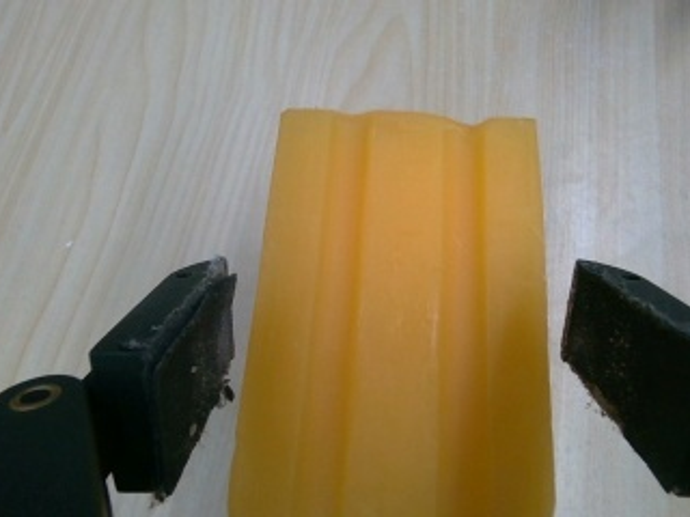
Input: I'm trying to tell which is farther from the camera, the block at column 397, row 324 or the point at column 117, row 61.
Output: the point at column 117, row 61
Input: How far does the point at column 102, row 130 lie from the point of view of this shot? A rough figure will do.
Output: 237 mm
Input: depth from camera for the point at column 346, row 106
A rough figure will do.
Output: 232 mm
Input: Along the viewing direction, how far away is the point at column 175, row 89? A rough figure will do.
Output: 243 mm
Input: What's the range from the camera to the point at column 537, row 274? A rough figure will do.
Output: 111 mm
Input: Which is nearer to us in this shot, the point at column 7, row 276 or the point at column 637, row 425?
Output: the point at column 637, row 425
Input: What is the Euclidean distance between the point at column 346, row 106 and the block at column 397, row 324? A rough figure will do.
Output: 154 mm
